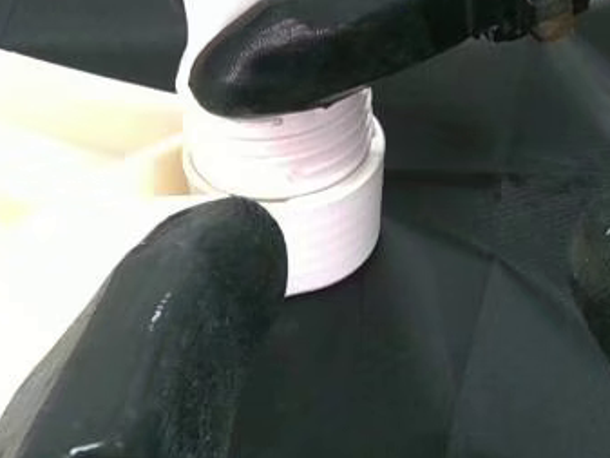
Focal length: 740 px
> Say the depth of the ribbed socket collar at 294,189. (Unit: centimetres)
19 cm
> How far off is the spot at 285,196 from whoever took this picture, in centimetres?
19 cm
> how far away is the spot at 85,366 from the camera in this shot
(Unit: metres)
0.06 m
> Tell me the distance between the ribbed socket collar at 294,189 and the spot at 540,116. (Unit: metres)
0.13 m
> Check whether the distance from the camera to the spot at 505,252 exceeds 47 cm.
No
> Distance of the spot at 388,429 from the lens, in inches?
8 in
